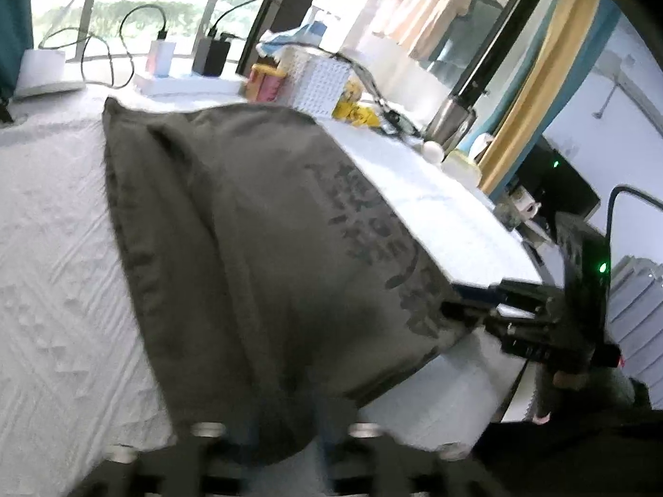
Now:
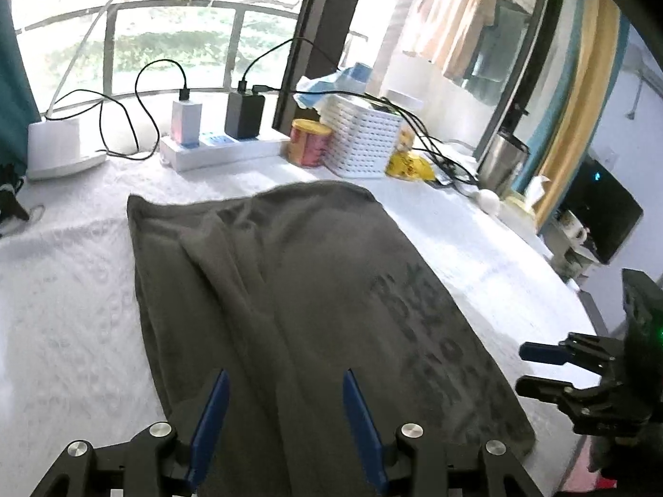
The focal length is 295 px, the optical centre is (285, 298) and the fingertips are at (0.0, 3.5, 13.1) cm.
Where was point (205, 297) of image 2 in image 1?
[162, 157]
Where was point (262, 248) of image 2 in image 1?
[214, 134]
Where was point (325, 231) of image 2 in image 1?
[270, 134]
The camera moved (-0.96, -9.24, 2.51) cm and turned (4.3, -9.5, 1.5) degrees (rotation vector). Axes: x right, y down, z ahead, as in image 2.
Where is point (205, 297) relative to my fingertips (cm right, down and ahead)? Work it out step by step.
In image 1: (162, 157)
Lens distortion: too large to triangulate
Estimated depth ≈ 20.0 cm
Right of the camera ≈ -5.6 cm
Down from the camera ≈ -0.1 cm
Offset = (right, down, depth) − fingertips = (-5.6, -0.1, 20.0) − (0.0, 3.5, 13.1) = (-5.6, -3.6, 6.9) cm
Between the fingers? no
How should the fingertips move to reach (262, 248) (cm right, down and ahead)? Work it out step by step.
In image 1: (214, 134)
Lens distortion: too large to triangulate
Estimated depth ≈ 24.3 cm
Right of the camera = (x − centre x) × depth / focal length = (262 − 285) × 24.3 / 295 = -1.9 cm
Down from the camera = (y − centre y) × depth / focal length = (248 − 298) × 24.3 / 295 = -4.1 cm
Offset = (right, down, depth) − fingertips = (-1.9, -4.1, 24.3) − (0.0, 3.5, 13.1) = (-1.9, -7.6, 11.2) cm
Between the fingers? no
